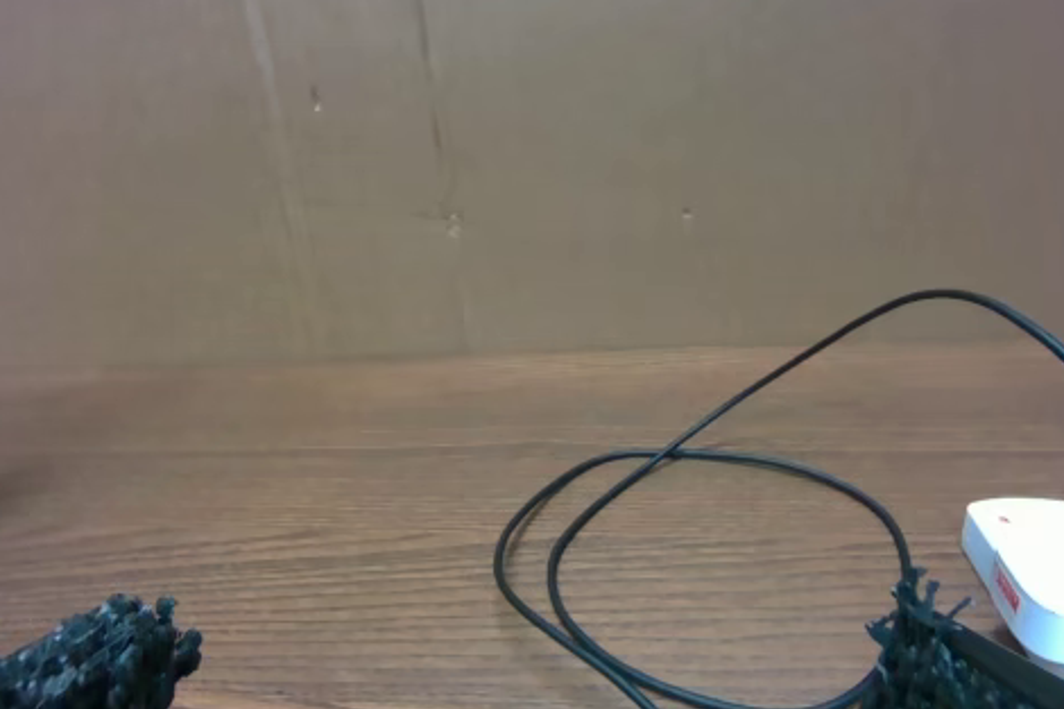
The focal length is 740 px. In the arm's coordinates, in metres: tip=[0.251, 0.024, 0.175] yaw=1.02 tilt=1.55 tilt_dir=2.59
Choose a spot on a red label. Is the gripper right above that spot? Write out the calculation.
Red label: at (1001, 578)
Where the gripper would land: below the image
Error right in the image: about 0.178 m
Error up in the image: about 0.162 m
Image right, in the arm's axes = (cos(yaw), sin(yaw)) = (cos(1.02), sin(1.02)) = (0.523, 0.852)
Image up, in the arm's axes = (-sin(yaw), cos(yaw)) = (-0.852, 0.523)
Move = error right * image right + error up * image up = 0.178 * (0.523, 0.852) + 0.162 * (-0.852, 0.523) = (-0.045, 0.236) m
Goal = tip + move = (0.251, 0.024) + (-0.045, 0.236) = (0.206, 0.260) m
Length of the move = sqrt((-0.045)^2 + 0.236^2) = 0.240 m
Lined up (within 0.02 m)? 0.240 >= 0.02, so no
